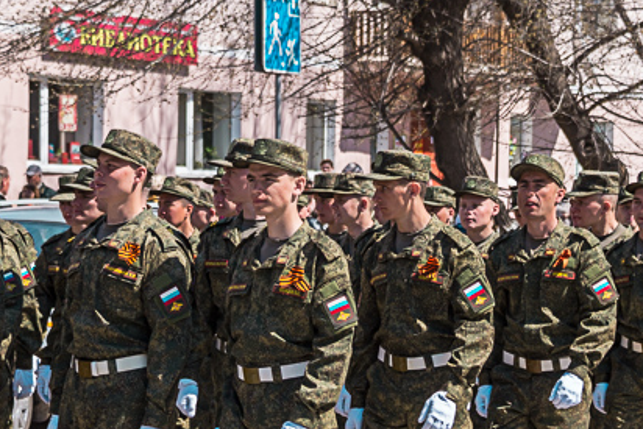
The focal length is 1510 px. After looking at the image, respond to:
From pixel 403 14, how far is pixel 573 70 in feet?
6.36

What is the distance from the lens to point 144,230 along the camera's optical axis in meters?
6.16

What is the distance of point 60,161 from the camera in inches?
885

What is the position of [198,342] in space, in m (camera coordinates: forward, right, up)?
(6.36, -0.51, -0.54)

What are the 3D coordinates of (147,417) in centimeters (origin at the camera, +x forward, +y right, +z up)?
(589, -68, -79)

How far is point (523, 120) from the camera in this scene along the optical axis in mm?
16513

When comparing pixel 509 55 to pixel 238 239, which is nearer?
pixel 238 239

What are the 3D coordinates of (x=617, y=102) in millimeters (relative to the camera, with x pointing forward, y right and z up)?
(15889, 3116, 1184)

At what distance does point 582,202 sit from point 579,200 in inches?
1.3

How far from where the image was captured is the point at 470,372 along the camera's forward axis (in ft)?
22.0

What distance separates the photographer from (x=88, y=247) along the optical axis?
6.18m

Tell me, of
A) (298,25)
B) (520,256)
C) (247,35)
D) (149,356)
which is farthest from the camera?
(247,35)

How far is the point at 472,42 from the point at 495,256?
768 cm

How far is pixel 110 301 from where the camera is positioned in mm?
6051

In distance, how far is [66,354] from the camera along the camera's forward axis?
267 inches

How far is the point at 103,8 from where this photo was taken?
14.0m

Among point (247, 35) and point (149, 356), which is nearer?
point (149, 356)

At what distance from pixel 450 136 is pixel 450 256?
8384mm

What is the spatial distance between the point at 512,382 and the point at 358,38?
8.35 metres

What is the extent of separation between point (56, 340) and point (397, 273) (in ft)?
5.61

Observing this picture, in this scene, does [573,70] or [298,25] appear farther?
[573,70]

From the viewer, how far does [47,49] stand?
14.3m

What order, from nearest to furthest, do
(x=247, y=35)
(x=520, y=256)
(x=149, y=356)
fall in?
(x=149, y=356), (x=520, y=256), (x=247, y=35)
